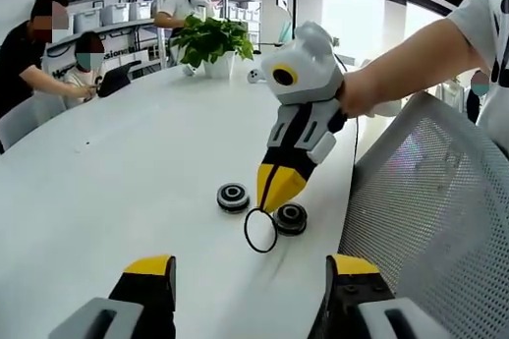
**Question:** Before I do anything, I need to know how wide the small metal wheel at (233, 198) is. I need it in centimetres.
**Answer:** 4.0 centimetres.

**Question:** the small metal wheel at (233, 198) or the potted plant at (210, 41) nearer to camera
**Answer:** The small metal wheel.

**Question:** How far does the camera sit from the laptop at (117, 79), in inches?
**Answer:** 31.5 inches.

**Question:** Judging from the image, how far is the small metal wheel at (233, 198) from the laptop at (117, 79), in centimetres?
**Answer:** 98.6 centimetres.

